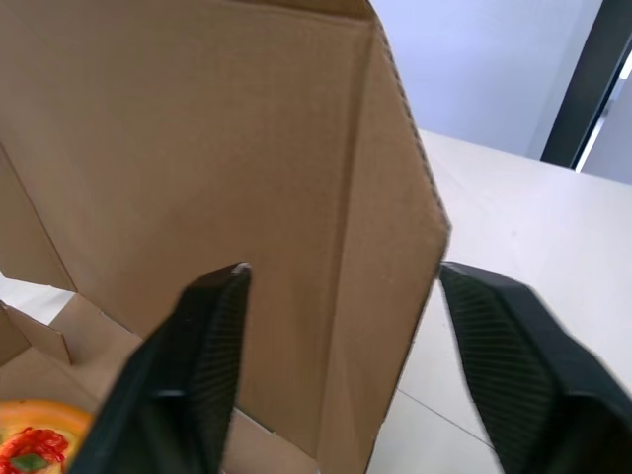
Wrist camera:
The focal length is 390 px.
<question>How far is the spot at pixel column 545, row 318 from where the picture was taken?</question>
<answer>The spot at pixel column 545, row 318 sits 6.9 cm from the camera.</answer>
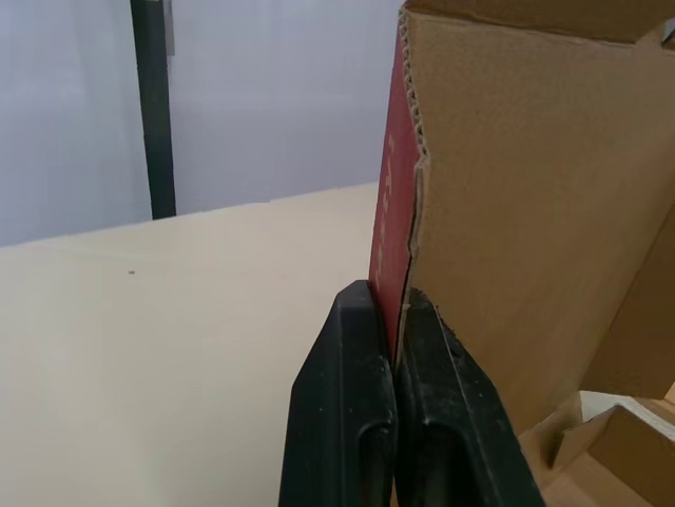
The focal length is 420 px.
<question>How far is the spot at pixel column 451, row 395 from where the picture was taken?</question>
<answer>The spot at pixel column 451, row 395 sits 6.0 cm from the camera.</answer>
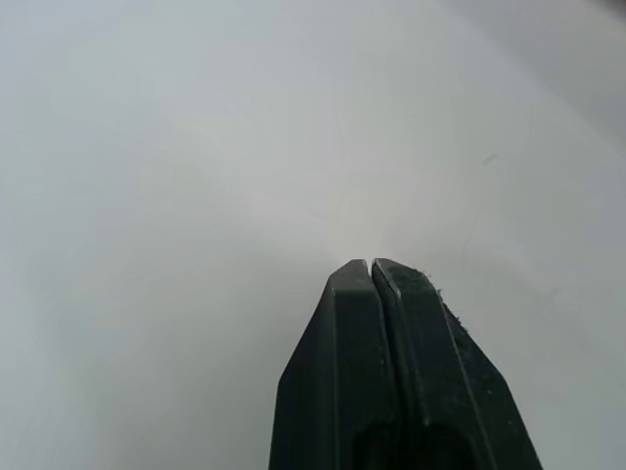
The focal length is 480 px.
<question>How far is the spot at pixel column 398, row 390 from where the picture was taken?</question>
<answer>The spot at pixel column 398, row 390 sits 6.1 cm from the camera.</answer>
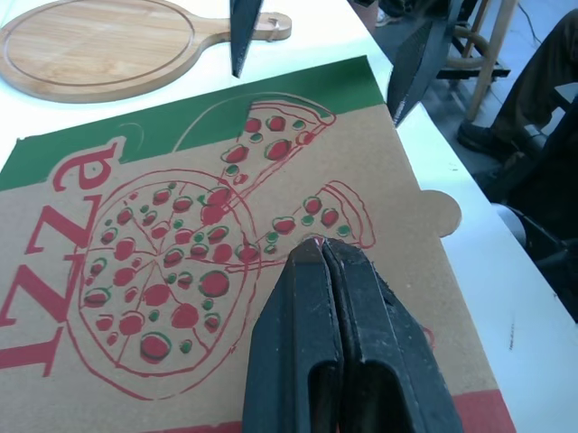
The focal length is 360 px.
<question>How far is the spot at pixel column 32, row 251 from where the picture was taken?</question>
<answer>The spot at pixel column 32, row 251 sits 15.5 cm from the camera.</answer>
